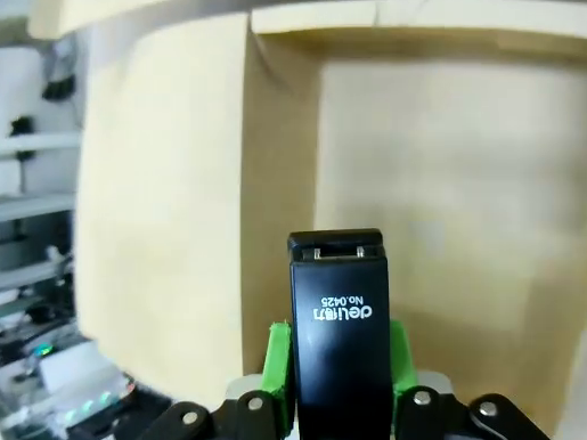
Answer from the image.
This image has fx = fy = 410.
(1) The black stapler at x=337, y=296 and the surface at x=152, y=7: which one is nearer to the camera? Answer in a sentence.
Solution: Depth-wise, of the black stapler at x=337, y=296 and the surface at x=152, y=7, the nearer is the black stapler at x=337, y=296.
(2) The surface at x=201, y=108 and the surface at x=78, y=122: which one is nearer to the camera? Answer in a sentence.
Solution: Depth-wise, of the surface at x=201, y=108 and the surface at x=78, y=122, the nearer is the surface at x=201, y=108.
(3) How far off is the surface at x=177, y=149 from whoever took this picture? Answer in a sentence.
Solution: Seen from the camera, the surface at x=177, y=149 lies at a depth of 23.9 cm.
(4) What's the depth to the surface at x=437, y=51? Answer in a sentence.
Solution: The surface at x=437, y=51 lies at roughly 23.5 cm from the camera.
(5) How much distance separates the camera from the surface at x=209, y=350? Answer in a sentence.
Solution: The distance between the lens and the surface at x=209, y=350 is 24.6 cm.
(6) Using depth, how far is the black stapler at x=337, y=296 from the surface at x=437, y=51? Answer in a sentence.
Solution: distance from the black stapler at x=337, y=296 to the surface at x=437, y=51 is roughly 19.3 cm
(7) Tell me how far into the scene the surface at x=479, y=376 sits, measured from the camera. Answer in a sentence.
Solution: By my estimate, the surface at x=479, y=376 is 24.8 cm from the camera.
